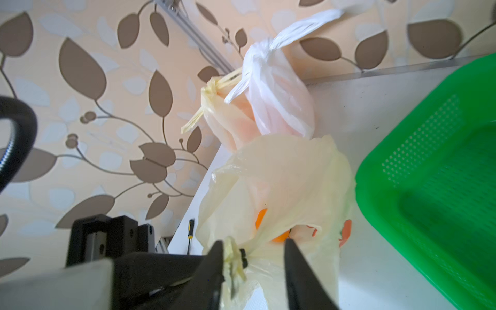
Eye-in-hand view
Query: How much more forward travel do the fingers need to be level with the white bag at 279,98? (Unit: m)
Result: Moving straight along its axis, the tool tip reaches the level of the white bag at 279,98 after 0.324 meters.
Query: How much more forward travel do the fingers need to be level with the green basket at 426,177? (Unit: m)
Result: Moving straight along its axis, the tool tip reaches the level of the green basket at 426,177 after 0.173 meters.
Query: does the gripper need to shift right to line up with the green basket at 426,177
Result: yes
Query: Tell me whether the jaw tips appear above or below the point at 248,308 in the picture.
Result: The jaw tips appear above the point at 248,308 in the picture.
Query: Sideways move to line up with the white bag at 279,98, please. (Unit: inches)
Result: I need to move sideways to line up with the white bag at 279,98, and the move is 2.3 inches to the right.
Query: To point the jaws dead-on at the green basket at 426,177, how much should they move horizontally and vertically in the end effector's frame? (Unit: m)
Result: The sideways and vertical offset from the gripper's axis to the green basket at 426,177 is 0.279 meters to the right and 0.071 meters down.
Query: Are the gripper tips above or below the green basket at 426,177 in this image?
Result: In the image, the gripper tips are below the green basket at 426,177.
